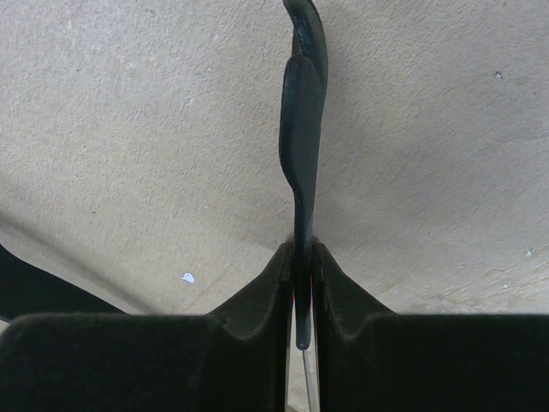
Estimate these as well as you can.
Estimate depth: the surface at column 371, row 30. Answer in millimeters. 101 millimeters, roughly.
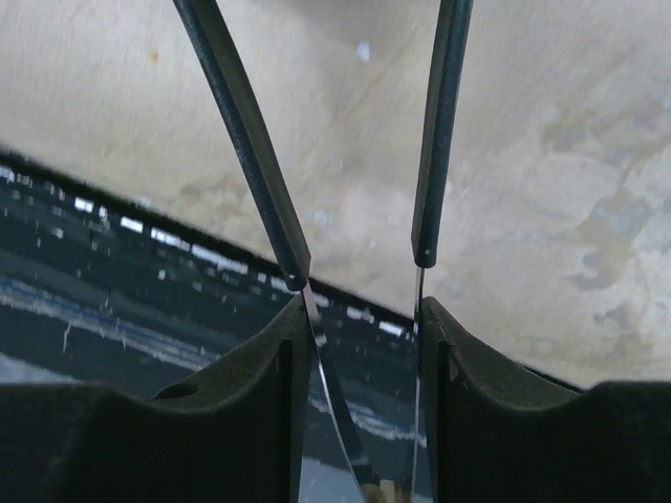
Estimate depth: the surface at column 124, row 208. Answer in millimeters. 203 millimeters, roughly.
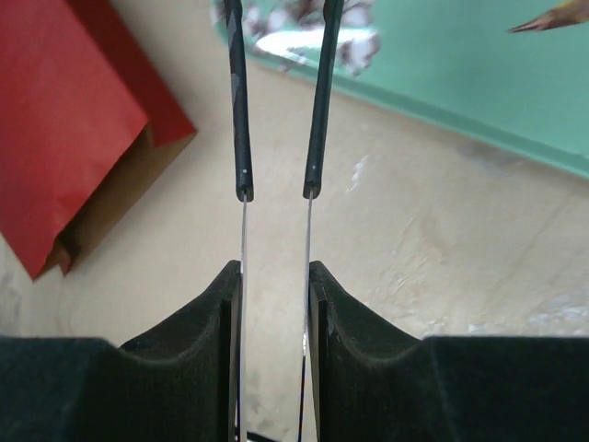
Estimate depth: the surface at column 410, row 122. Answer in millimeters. 268 millimeters, roughly.
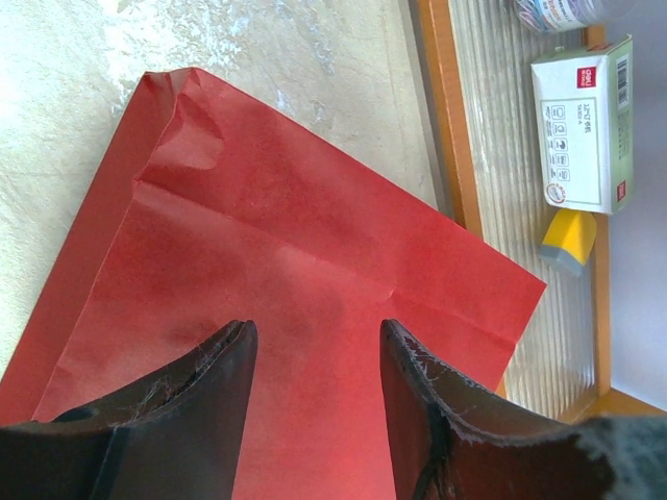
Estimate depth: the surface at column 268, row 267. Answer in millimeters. 174 millimeters, roughly.
